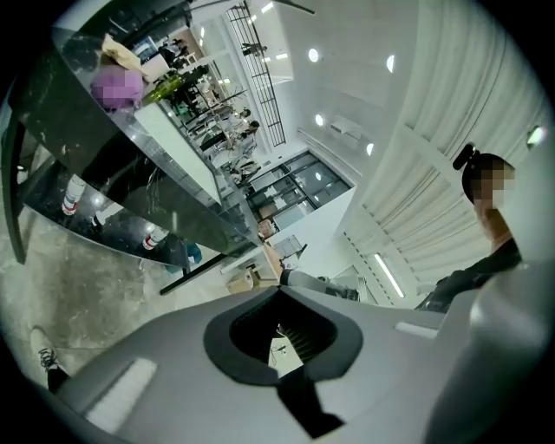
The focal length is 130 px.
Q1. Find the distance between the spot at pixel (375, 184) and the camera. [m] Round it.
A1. 1.90

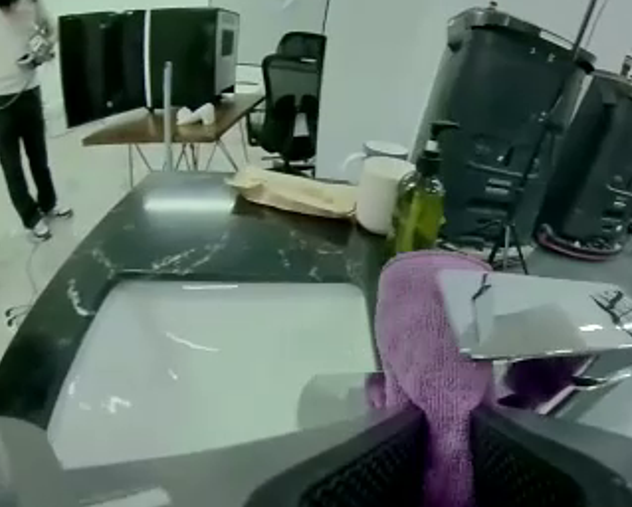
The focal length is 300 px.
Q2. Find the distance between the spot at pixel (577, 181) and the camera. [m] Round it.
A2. 1.15

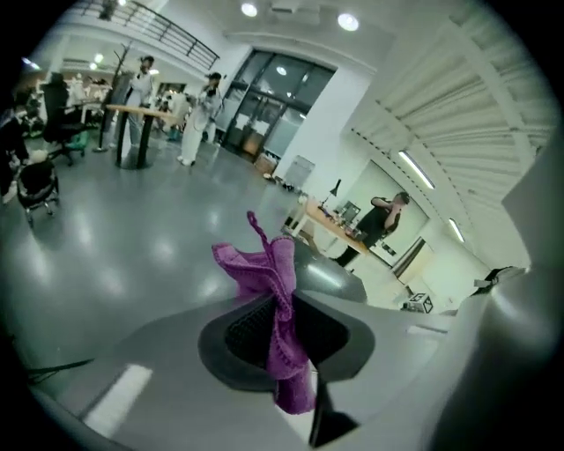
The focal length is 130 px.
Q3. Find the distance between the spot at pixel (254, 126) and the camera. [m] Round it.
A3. 3.96

